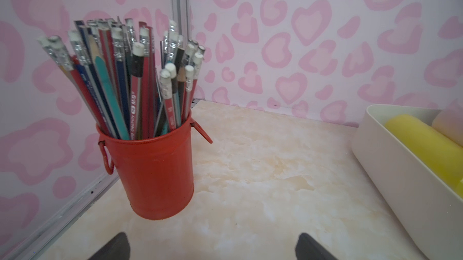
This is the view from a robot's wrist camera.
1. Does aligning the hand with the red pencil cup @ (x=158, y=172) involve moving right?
No
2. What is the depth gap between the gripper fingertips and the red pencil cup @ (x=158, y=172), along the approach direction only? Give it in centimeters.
8.2
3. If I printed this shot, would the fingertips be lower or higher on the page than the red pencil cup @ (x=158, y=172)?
Lower
